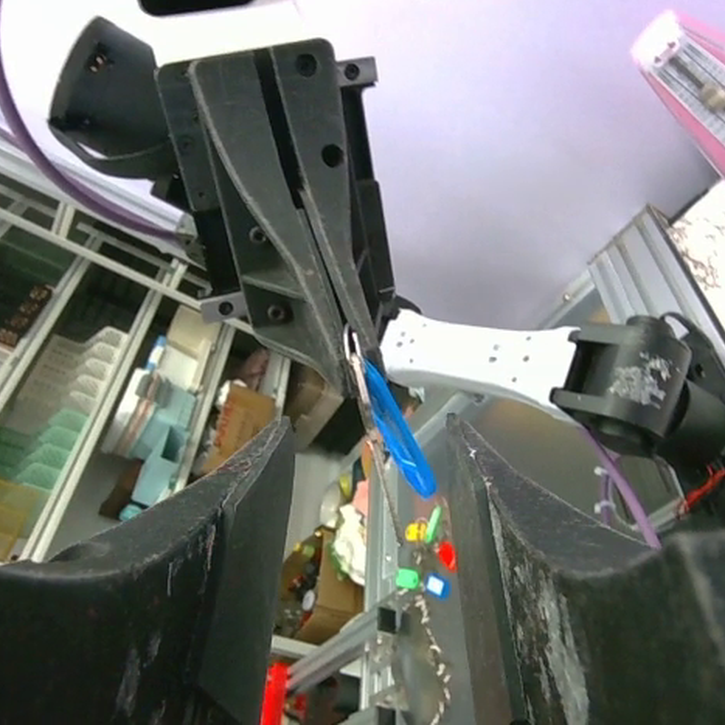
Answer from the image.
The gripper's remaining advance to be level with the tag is 0.7 inches.
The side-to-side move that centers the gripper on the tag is 0.3 inches to the right.
